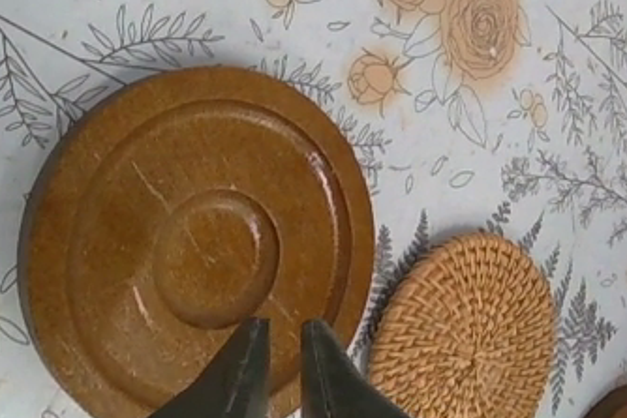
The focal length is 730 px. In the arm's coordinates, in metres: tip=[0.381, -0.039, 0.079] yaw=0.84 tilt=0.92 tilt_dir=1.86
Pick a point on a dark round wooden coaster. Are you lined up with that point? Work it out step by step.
Dark round wooden coaster: at (201, 205)
Going straight down, the gripper lands at: (156, 286)
Error right in the image ≈ 0.015 m
Error up in the image ≈ 0.021 m
Image right, in the arm's axes = (cos(yaw), sin(yaw)) = (cos(0.84), sin(0.84)) = (0.667, 0.745)
Image up, in the arm's axes = (-sin(yaw), cos(yaw)) = (-0.745, 0.667)
Move = error right * image right + error up * image up = 0.015 * (0.667, 0.745) + 0.021 * (-0.745, 0.667) = (-0.006, 0.025) m
New position = tip + move = (0.381, -0.039) + (-0.006, 0.025) = (0.375, -0.014) m
Distance to move = sqrt((-0.006)^2 + 0.025^2) = 0.026 m
Lined up (within 0.02 m)? 0.026 >= 0.02, so no
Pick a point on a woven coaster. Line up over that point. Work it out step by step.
Woven coaster: at (464, 343)
Going straight down, the gripper lands at: (156, 286)
Error right in the image ≈ 0.124 m
Error up in the image ≈ -0.035 m
Image right, in the arm's axes = (cos(yaw), sin(yaw)) = (cos(0.84), sin(0.84)) = (0.667, 0.745)
Image up, in the arm's axes = (-sin(yaw), cos(yaw)) = (-0.745, 0.667)
Move = error right * image right + error up * image up = 0.124 * (0.667, 0.745) + (-0.035) * (-0.745, 0.667) = (0.109, 0.069) m
New position = tip + move = (0.381, -0.039) + (0.109, 0.069) = (0.490, 0.030) m
Distance to move = sqrt(0.109^2 + 0.069^2) = 0.129 m
Lined up to begin with (within 0.02 m)? 0.129 >= 0.02, so no
